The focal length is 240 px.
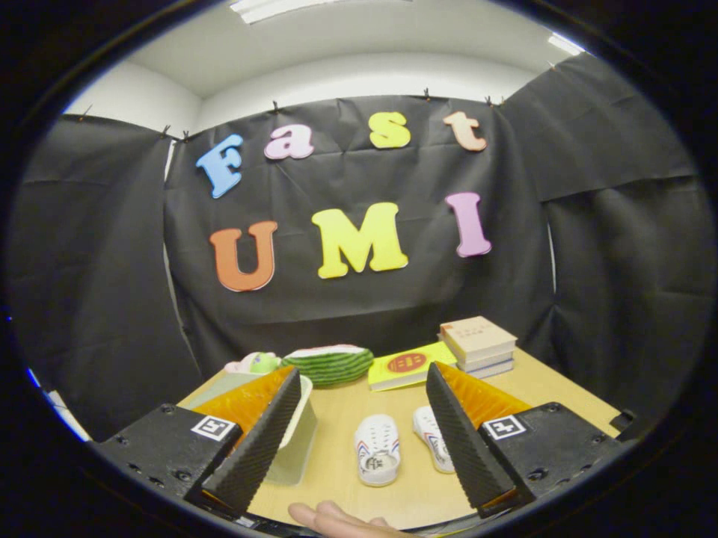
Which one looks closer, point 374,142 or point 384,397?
point 384,397

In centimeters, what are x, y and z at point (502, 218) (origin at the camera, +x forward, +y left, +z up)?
(96.4, -67.5, 27.5)

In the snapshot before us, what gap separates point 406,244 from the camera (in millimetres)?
984

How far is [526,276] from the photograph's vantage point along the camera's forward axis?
0.938 meters

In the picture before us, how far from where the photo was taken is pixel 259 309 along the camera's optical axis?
0.964 metres

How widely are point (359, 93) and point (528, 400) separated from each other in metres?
1.763

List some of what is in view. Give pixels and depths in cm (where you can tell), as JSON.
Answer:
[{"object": "storage box", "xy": [294, 433]}, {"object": "wooden table", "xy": [342, 418], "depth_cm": 51.0}]

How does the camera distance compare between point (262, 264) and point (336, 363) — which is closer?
point (336, 363)

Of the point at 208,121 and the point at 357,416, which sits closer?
the point at 357,416

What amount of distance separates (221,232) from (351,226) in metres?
0.611

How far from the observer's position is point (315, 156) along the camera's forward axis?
1011mm

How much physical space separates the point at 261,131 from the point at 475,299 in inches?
57.65

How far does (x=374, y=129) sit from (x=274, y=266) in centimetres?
89.8

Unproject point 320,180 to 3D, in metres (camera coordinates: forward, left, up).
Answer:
(1.008, 0.174, 0.457)

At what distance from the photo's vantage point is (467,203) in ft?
3.194

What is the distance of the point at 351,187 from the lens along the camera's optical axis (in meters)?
1.008

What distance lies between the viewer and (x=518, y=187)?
937 millimetres

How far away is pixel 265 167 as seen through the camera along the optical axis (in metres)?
1.009
